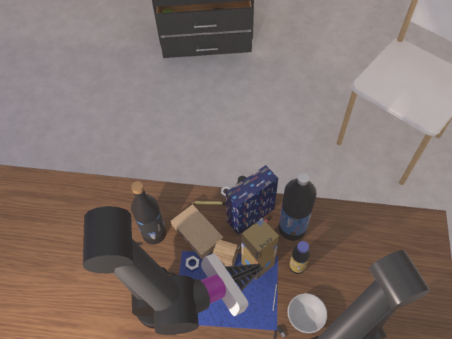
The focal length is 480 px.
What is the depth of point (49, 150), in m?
2.61
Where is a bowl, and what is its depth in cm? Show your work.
Location: (307, 313)
Edges: (287, 313), (326, 313)
Size in the image = 326 − 287 = 39 px
Actual size ≈ 10.8 cm
Depth = focal length × actual size ÷ size in the image = 480 × 10.8 ÷ 39 = 132.9 cm
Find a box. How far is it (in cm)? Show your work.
Location: (196, 231)
Edges: (181, 212), (213, 249)
Size in the image = √((213 − 181)² + (249 − 212)²) = 49 px
Actual size ≈ 15.8 cm
Depth = focal length × actual size ÷ size in the image = 480 × 15.8 ÷ 49 = 154.8 cm
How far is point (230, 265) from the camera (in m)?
1.42
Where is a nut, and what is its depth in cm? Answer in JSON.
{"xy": [191, 260], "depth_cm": 145.4}
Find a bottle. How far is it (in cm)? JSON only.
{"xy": [147, 215], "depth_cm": 133.6}
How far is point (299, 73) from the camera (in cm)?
285.7
